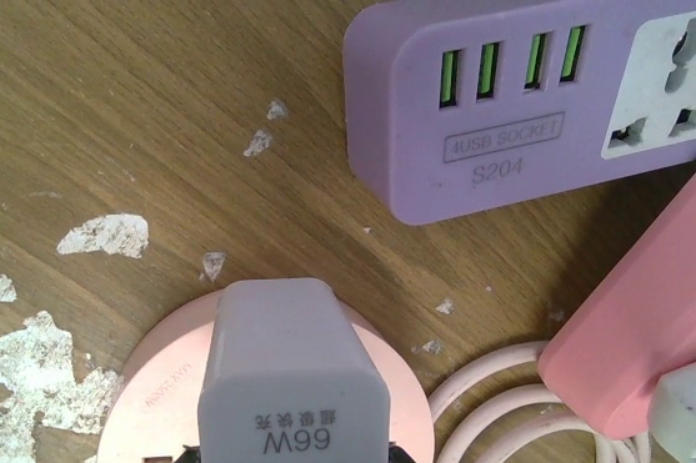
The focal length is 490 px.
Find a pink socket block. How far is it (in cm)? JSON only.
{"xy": [630, 333], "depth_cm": 14.1}
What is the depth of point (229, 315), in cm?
9.4
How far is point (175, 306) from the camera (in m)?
0.15
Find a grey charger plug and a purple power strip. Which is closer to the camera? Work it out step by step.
Grey charger plug: at (294, 402), depth ≈ 6.9 cm
Purple power strip: at (447, 144), depth ≈ 11.8 cm
Depths: 6.9 < 11.8
Closer to the camera: grey charger plug
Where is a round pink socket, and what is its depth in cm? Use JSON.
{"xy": [150, 423], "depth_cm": 13.3}
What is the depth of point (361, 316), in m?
0.16
